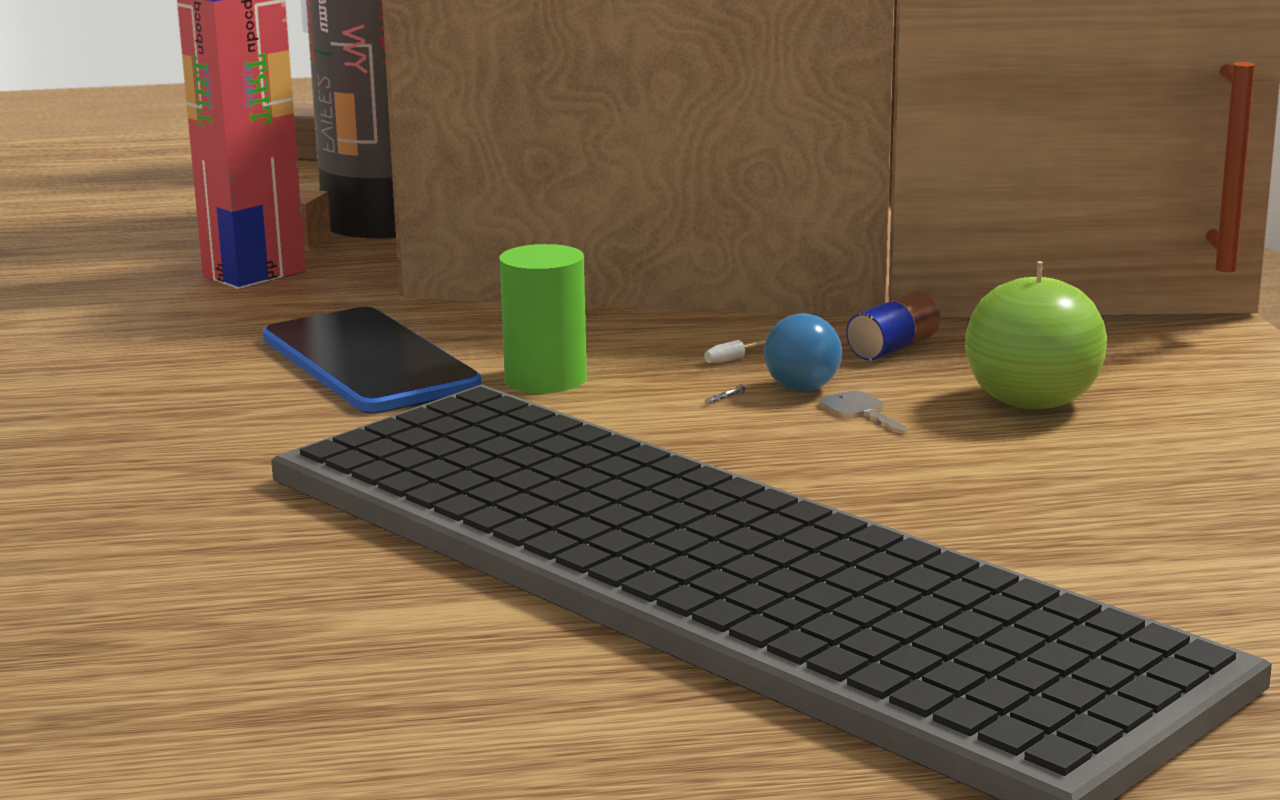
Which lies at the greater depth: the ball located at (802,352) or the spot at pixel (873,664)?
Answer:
ball located at (802,352)
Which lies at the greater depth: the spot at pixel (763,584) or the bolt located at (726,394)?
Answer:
bolt located at (726,394)
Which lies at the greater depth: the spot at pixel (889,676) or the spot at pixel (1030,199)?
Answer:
spot at pixel (1030,199)
